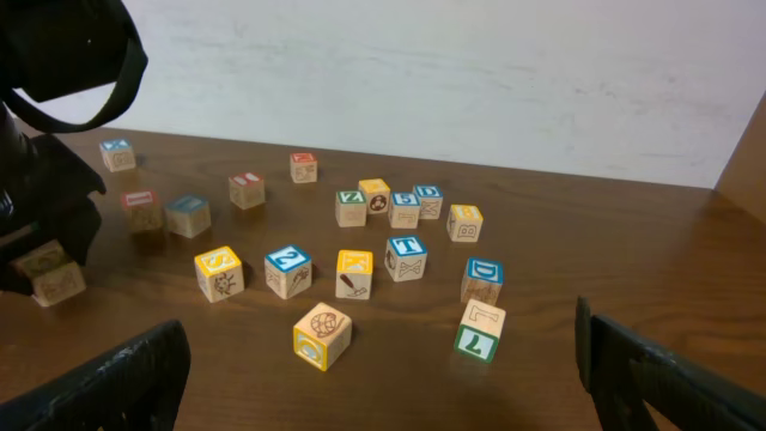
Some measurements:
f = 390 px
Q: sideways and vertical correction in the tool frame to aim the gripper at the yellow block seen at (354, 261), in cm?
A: left: 2.3 centimeters, then down: 10.6 centimeters
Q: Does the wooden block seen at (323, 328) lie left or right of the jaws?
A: left
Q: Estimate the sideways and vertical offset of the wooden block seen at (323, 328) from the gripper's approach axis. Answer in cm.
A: left: 4.0 centimeters, then down: 11.4 centimeters
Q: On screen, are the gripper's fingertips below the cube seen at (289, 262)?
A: yes
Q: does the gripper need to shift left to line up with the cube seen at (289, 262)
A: yes
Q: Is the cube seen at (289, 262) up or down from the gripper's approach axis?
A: down
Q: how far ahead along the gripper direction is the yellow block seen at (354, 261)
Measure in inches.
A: about 8.5 inches
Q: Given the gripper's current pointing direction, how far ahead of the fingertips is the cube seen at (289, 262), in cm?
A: about 20.7 centimeters
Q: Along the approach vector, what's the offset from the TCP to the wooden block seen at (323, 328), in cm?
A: about 14.1 centimeters
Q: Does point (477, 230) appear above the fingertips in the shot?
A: yes
